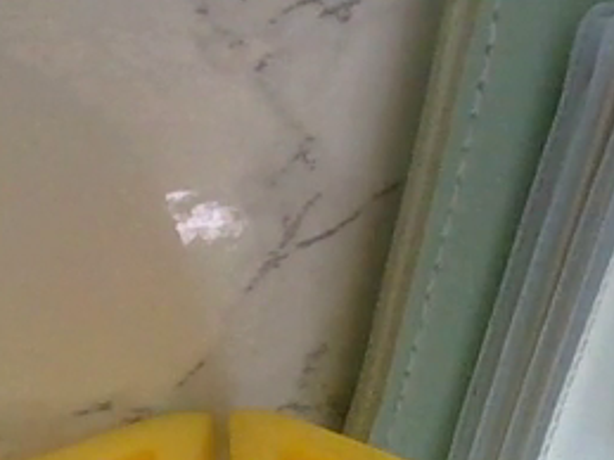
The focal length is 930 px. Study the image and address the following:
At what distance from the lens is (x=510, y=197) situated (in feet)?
0.315

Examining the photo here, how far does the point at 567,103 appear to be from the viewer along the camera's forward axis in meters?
0.092

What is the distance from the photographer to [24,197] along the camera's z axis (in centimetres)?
6.7

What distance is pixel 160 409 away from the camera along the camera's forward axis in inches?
3.39

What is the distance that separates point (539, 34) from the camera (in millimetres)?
89

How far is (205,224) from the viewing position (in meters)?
0.079

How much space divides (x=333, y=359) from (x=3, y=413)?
1.39 inches

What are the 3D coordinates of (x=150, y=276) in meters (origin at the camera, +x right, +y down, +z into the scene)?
(-0.013, 0.004, 0.078)

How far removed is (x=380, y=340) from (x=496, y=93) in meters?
0.027

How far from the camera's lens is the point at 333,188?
86mm

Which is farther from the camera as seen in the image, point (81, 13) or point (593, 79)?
point (593, 79)

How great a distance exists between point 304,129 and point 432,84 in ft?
0.044

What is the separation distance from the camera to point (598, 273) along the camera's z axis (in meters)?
0.096

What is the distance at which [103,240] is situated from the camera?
0.073 metres

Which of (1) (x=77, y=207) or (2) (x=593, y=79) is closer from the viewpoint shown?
(1) (x=77, y=207)

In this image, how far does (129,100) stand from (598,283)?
52 mm

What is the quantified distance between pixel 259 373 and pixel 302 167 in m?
0.022

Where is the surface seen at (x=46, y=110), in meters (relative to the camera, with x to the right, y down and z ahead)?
(-0.019, -0.009, 0.065)

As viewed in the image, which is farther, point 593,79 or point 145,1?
point 593,79

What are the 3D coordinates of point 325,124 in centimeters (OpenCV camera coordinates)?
(0.2, -0.9, 8.2)
